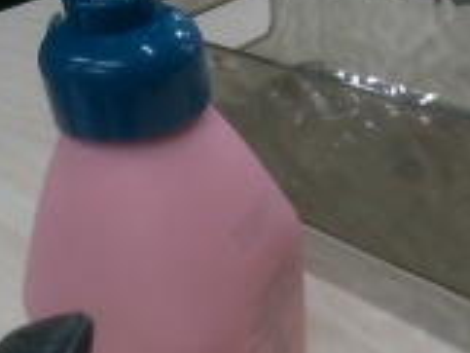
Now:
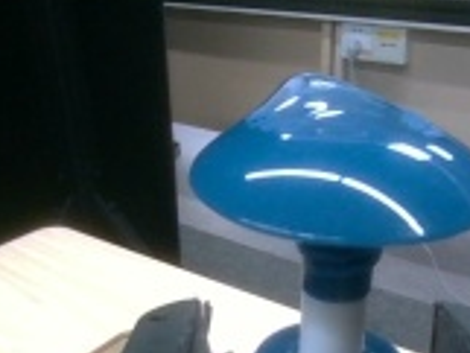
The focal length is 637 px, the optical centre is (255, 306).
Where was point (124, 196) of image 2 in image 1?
out of view
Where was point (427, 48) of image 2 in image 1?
out of view
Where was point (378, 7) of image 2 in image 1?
out of view
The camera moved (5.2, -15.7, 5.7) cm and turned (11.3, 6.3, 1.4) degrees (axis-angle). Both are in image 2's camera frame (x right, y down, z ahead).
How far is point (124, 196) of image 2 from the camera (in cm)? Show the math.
Match in image 1: out of view, so can't triangulate
Depth ≈ 158.6 cm
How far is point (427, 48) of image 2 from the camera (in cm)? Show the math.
Match in image 1: out of view, so can't triangulate
Depth ≈ 151.7 cm
